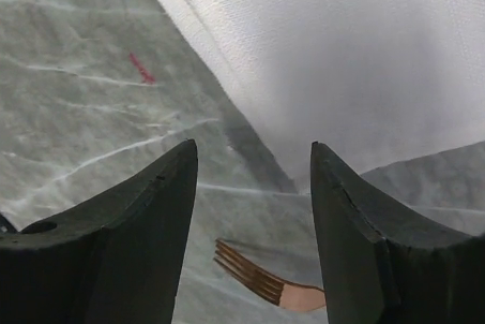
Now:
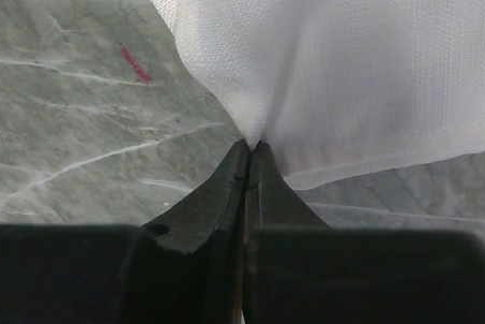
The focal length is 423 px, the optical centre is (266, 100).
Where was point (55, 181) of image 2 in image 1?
[75, 176]
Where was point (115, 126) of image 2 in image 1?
[125, 123]
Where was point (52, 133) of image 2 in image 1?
[73, 131]
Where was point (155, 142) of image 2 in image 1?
[160, 137]
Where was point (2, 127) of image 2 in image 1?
[31, 126]
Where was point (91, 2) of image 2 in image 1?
[103, 15]
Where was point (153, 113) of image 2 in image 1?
[157, 110]
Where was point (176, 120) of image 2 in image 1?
[176, 117]
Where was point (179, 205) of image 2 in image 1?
on the gripper
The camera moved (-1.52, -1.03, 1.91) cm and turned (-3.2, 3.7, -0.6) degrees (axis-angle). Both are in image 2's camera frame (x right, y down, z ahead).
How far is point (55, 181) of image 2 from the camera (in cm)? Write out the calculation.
In image 1: (75, 176)
Lens distortion: small
Corrected for the turn = (75, 176) rotated by (3.2, -3.7, 0.6) degrees = (42, 152)
Parallax in y = 152 - 181 = -29 px
Pixels from centre = 152 - 100 = 52 px
Depth = (focal length * move down - pixels from centre * move ahead) / parallax = (423 * (-1.03) - 52 * 1.91) / (-29) = (-435.69 - 99.32) / (-29) = -535.01 / (-29) = 18.4 cm
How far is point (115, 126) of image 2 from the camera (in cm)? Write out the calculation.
In image 1: (125, 123)
Lens distortion: small
Corrected for the turn = (125, 123) rotated by (3.2, -3.7, 0.6) degrees = (94, 98)
Parallax in y = 98 - 126 = -28 px
Pixels from centre = 98 - 100 = -2 px
Depth = (focal length * move down - pixels from centre * move ahead) / parallax = (423 * (-1.03) - (-2) * 1.91) / (-28) = (-435.69 - (-3.82)) / (-28) = -431.87 / (-28) = 15.4 cm
